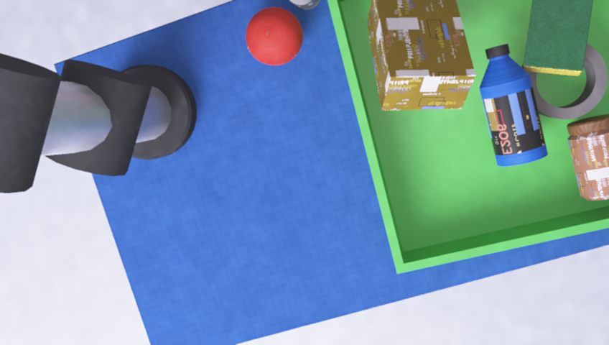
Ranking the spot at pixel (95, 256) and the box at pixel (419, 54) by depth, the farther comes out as the spot at pixel (95, 256).
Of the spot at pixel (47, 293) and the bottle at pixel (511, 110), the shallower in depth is the bottle at pixel (511, 110).
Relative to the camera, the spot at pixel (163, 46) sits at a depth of 1.05 meters.
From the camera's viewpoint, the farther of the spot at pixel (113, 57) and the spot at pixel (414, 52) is the spot at pixel (113, 57).
